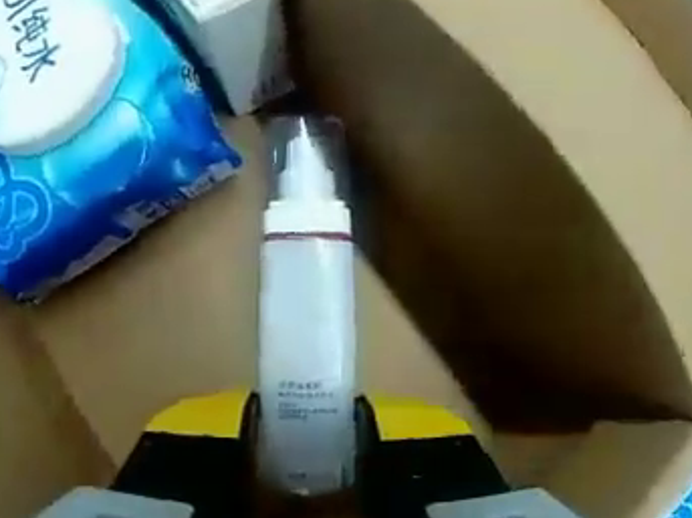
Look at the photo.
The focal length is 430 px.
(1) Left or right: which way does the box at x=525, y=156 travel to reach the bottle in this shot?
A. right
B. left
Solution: B
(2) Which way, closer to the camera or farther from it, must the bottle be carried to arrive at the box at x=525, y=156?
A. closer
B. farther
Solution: A
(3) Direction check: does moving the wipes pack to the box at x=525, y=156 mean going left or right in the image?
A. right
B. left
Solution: A
